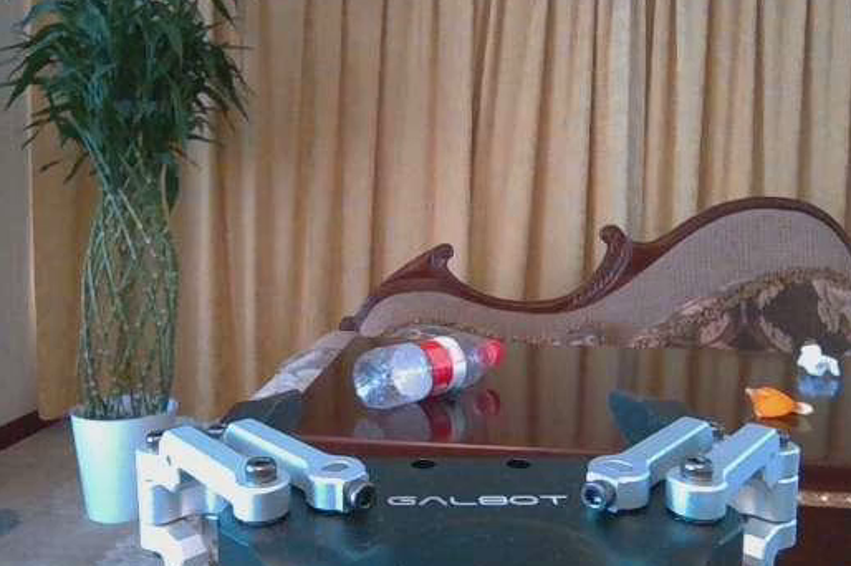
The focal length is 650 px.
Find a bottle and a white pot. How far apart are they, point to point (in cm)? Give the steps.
Bottle: pixel (399, 374), depth ≈ 67.1 cm
White pot: pixel (106, 442), depth ≈ 200.8 cm
Offset across the image ≈ 106.6 cm
Depth offset = 200.8 - 67.1 = 133.7 cm
Total distance = √(offset across the image² + depth offset²) = √(106.6² + 133.7²) = 171.0 cm
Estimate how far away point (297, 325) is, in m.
2.780
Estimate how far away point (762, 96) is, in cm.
264.4
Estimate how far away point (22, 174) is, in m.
2.713
